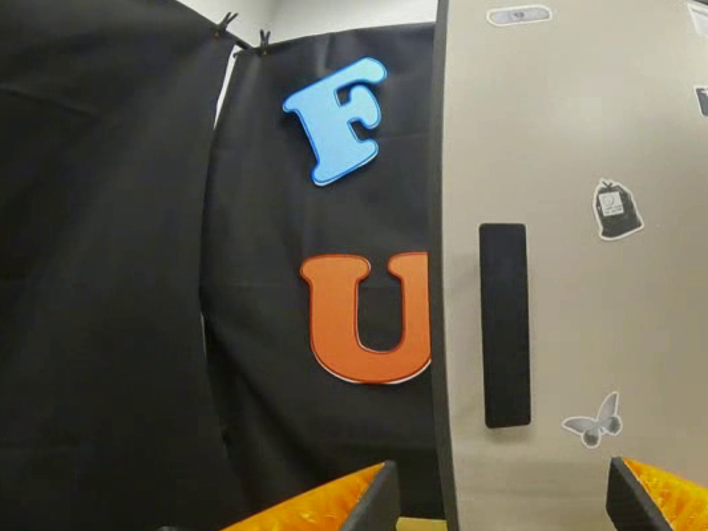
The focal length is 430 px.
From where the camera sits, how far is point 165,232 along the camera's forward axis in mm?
856

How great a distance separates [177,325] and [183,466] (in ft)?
1.116

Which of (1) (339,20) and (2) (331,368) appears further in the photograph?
(1) (339,20)

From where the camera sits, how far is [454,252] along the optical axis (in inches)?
11.42

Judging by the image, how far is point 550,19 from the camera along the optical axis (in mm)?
289

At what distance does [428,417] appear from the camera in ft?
2.507

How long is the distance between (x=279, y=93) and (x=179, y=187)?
1.178ft

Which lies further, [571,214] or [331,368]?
[331,368]

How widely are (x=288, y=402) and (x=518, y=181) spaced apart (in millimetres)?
750

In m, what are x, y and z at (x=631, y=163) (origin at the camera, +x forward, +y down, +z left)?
(0.264, -0.093, -0.204)

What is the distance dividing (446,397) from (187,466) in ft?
2.586

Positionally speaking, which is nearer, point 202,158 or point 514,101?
point 514,101

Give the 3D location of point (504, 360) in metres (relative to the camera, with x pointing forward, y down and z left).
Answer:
(0.277, 0.076, -0.102)

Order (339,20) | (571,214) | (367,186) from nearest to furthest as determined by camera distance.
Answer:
(571,214) → (367,186) → (339,20)

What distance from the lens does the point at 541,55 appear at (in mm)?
287

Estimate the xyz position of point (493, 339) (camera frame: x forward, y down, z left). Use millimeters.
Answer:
(279, 59, -95)

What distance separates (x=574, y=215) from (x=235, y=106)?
3.186 ft

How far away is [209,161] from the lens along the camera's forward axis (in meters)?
0.983

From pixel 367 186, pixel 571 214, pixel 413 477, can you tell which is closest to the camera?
pixel 571 214

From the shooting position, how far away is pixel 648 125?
0.262 m

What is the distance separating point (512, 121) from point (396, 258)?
55.9 centimetres

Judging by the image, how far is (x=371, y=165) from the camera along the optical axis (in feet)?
2.934

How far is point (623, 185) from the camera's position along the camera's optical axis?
0.868 feet
